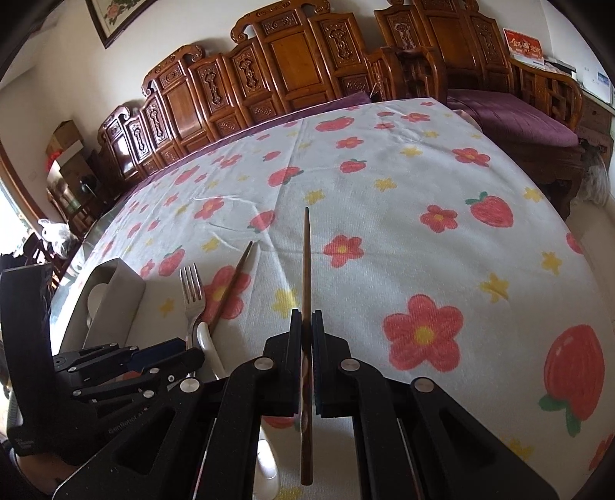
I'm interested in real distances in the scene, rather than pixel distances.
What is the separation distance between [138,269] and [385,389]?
0.382m

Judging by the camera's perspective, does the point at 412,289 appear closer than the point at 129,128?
Yes

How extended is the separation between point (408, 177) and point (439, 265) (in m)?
0.124

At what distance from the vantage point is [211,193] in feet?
1.228

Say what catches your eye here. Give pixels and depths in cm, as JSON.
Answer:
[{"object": "holder", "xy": [115, 291], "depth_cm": 21.7}, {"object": "fork", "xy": [192, 297], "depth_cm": 21.9}]

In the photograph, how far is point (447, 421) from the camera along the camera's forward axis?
0.050m

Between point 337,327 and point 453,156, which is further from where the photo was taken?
point 453,156

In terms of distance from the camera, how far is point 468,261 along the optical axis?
0.152 metres

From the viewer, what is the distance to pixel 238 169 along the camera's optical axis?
400 mm

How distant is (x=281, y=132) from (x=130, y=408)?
534 millimetres

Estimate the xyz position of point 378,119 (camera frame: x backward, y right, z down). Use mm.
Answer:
(-369, 134, -259)

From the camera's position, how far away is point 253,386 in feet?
0.218

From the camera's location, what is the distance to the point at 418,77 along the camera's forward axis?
54.0 cm

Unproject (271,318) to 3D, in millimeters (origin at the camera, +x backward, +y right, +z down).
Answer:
(-180, -27, 46)

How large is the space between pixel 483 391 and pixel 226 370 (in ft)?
0.589

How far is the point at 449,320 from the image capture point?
132 millimetres

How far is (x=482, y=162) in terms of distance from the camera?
0.215 metres
